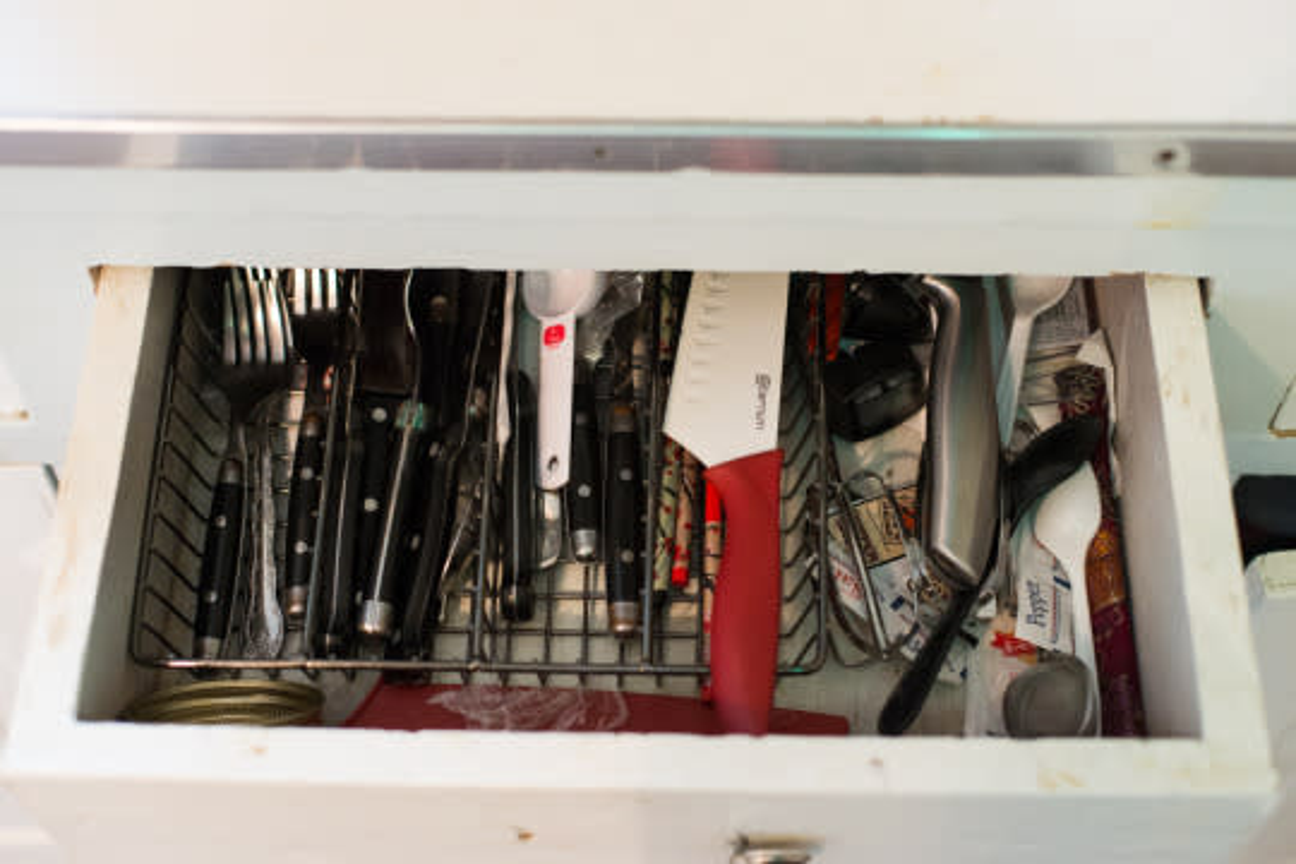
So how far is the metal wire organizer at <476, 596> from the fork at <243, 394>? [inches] 6.6
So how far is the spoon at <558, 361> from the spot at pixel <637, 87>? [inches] 8.4
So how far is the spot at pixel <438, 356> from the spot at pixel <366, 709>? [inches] 7.1
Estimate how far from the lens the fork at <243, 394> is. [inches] 37.3
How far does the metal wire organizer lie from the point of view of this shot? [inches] 34.6
